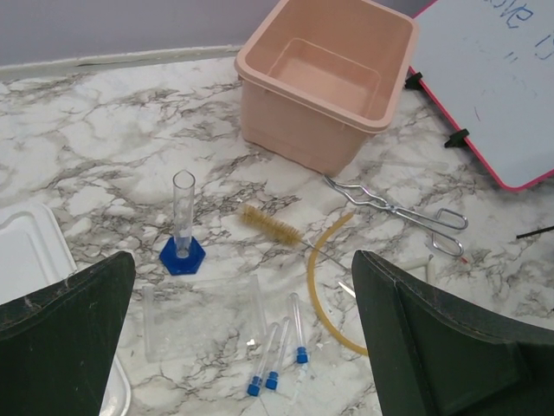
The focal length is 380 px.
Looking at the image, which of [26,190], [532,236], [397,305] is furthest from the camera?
[532,236]

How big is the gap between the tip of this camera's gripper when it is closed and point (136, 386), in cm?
32.2

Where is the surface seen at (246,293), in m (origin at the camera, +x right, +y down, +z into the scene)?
(-0.039, 0.106, 0.466)

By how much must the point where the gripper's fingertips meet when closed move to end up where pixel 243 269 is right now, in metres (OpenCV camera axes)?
(-0.031, 0.059, 0.334)

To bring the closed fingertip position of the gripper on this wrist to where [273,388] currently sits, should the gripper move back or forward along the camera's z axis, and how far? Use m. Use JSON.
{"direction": "forward", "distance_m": 0.262}

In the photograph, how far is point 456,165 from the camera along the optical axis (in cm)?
67.4

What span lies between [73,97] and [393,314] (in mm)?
616

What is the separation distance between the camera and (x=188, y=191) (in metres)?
0.341

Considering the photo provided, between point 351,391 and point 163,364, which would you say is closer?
point 163,364

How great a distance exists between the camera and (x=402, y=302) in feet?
0.335

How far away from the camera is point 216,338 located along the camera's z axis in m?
0.431

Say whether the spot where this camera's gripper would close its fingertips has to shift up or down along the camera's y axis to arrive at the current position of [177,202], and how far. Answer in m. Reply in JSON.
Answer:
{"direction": "up", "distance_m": 0.026}

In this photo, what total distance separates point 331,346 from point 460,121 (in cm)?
47.5

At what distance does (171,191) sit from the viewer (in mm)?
520

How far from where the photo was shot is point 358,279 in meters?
0.142

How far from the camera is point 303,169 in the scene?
591 millimetres

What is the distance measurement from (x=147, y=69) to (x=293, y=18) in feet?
0.865

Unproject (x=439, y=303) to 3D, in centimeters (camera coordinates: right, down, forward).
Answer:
(4.0, 2.3, 9.3)

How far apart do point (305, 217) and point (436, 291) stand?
44.3 cm

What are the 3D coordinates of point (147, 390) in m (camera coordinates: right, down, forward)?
(-0.137, 0.193, 0.388)

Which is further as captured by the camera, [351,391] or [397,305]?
[351,391]

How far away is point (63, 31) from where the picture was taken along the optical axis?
1.904 ft

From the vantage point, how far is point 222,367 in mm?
415

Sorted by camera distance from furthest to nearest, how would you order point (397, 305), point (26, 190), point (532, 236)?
point (532, 236), point (26, 190), point (397, 305)

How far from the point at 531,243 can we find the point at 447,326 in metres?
0.653

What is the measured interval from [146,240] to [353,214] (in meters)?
0.298
